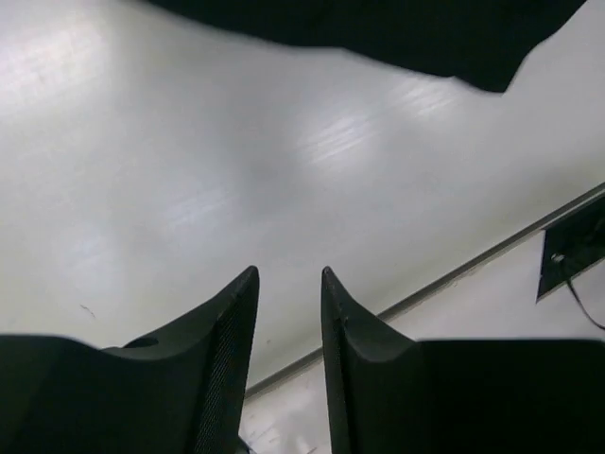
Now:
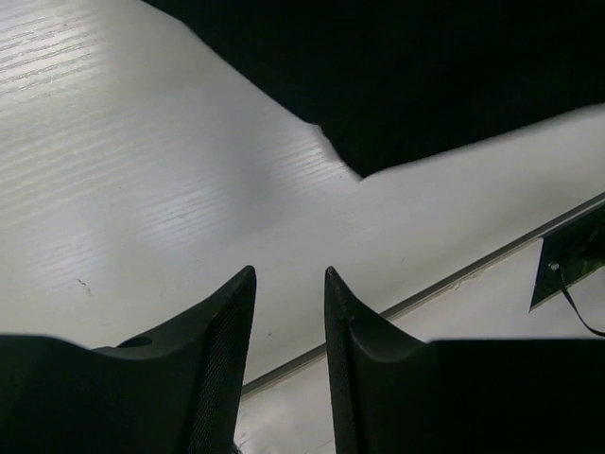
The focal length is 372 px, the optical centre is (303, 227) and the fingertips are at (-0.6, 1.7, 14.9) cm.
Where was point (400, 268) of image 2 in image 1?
[399, 267]
